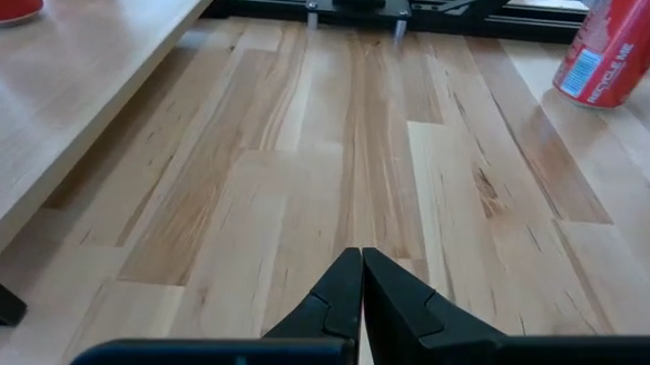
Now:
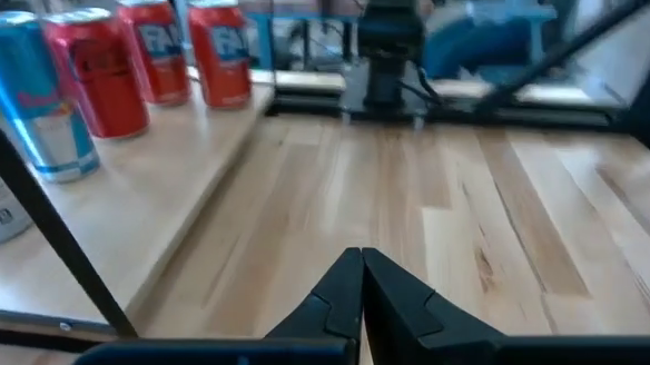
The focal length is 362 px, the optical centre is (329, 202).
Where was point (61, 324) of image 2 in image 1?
out of view
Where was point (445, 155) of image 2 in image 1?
[433, 65]
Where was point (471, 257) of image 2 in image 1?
[469, 177]
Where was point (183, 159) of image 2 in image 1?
[90, 54]
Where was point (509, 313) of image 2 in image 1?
[519, 243]
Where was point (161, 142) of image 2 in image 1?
[61, 33]
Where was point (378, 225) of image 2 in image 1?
[355, 142]
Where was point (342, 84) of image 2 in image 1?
out of view
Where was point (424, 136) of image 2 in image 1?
[407, 43]
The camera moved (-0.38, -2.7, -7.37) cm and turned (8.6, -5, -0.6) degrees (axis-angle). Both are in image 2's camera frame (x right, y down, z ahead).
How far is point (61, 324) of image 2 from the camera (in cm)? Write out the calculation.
In image 1: out of view, so can't triangulate
Depth by eye ≈ 22.2 cm
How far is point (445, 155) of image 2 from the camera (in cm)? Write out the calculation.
In image 1: (433, 65)
Lens distortion: small
With the camera's turn undone = (433, 65) rotated by (-8.6, 5, 0.6) degrees = (464, 122)
Shift in y = 122 - 155 = -33 px
Pixels from centre = 122 - 202 = -80 px
Depth = (focal length · move down - pixels from centre · move ahead) / shift = (362 · (-2.7) - (-80) · (-7.37)) / (-33) = (-977.4 - 589.6) / (-33) = -1567 / (-33) = 47.5 cm
